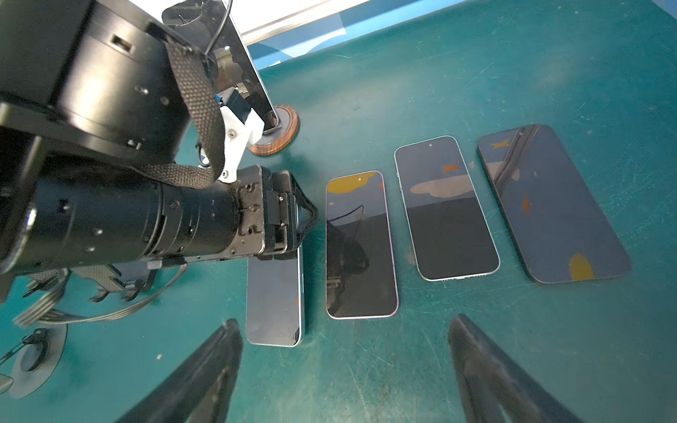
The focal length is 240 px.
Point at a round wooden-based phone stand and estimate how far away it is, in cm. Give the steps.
Pixel: (279, 141)
Edge pixels: (263, 156), (293, 108)
Size in pixels = √((293 - 263)² + (156 - 108)²) = 57 px
Real size ≈ 8.6 cm
Depth = focal length · real size / size in pixels = 240 · 8.6 / 57 = 36.2 cm
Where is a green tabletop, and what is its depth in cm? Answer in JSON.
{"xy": [422, 360], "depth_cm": 19.8}
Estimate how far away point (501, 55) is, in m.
0.318
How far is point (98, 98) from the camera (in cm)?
9.7
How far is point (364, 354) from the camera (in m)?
0.211
